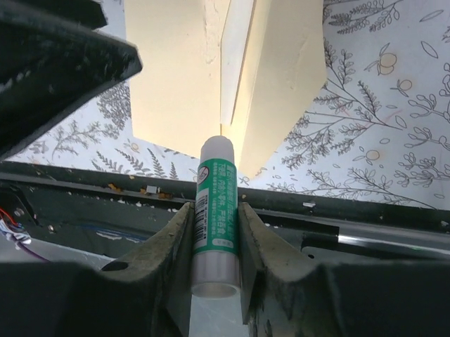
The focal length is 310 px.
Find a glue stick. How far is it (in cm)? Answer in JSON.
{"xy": [216, 262], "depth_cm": 11.3}
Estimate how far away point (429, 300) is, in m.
0.030
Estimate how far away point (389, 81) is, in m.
0.195
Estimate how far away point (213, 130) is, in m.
0.267
